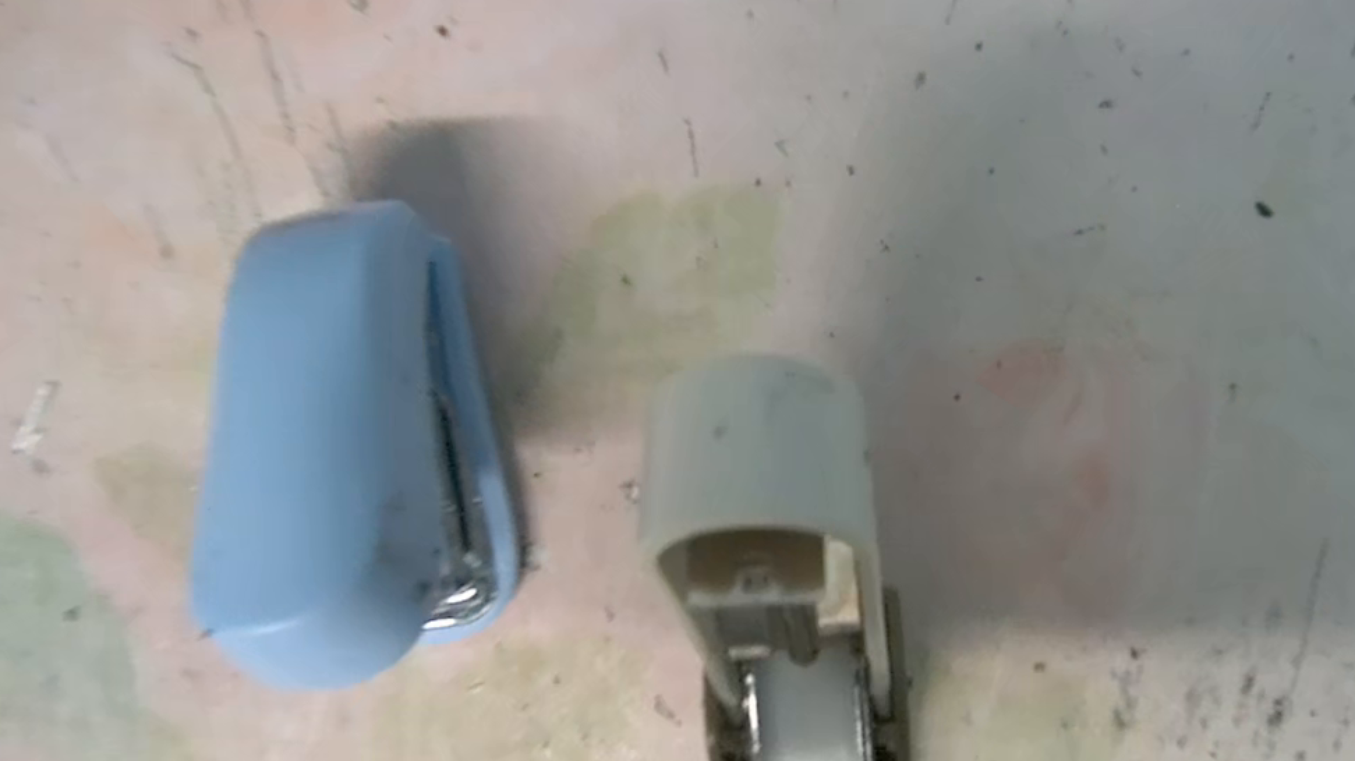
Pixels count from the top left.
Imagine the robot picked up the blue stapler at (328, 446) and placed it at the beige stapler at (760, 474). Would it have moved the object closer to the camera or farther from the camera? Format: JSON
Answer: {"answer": "closer"}
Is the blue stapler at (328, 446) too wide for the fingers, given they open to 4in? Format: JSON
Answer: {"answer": false}
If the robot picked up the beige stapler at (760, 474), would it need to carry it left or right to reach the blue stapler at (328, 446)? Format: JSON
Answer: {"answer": "left"}
